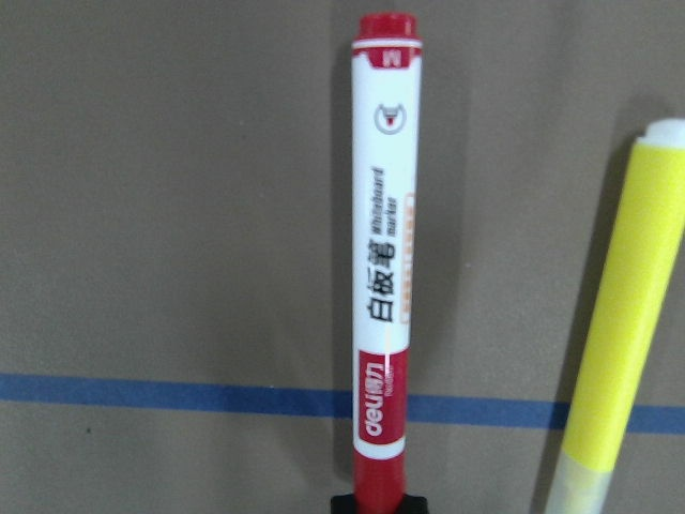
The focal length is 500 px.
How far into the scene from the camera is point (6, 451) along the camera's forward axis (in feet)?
0.563

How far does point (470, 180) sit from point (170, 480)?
0.142m

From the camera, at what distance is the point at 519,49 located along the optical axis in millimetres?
128

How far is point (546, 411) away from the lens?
0.530 ft

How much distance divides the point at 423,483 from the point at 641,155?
0.405ft

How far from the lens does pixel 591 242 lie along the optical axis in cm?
14.4

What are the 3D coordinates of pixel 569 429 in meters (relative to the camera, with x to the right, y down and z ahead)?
(0.073, 0.055, 0.158)

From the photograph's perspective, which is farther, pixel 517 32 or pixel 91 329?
pixel 91 329

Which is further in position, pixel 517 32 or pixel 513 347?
pixel 513 347

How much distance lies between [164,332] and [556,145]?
0.128 m

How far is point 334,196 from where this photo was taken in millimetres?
141

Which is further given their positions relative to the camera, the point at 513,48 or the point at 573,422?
the point at 573,422

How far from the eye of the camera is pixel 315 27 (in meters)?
0.127

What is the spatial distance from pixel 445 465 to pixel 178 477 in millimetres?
93

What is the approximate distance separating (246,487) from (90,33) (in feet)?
0.490

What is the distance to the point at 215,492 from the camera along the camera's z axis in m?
0.175

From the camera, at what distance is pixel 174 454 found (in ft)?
0.558

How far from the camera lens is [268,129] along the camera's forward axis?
0.444ft

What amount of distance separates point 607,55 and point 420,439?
0.415 ft

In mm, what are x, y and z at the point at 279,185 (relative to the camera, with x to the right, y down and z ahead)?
(-18, -21, 140)

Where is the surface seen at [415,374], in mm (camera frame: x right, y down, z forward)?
(23, 37, 159)
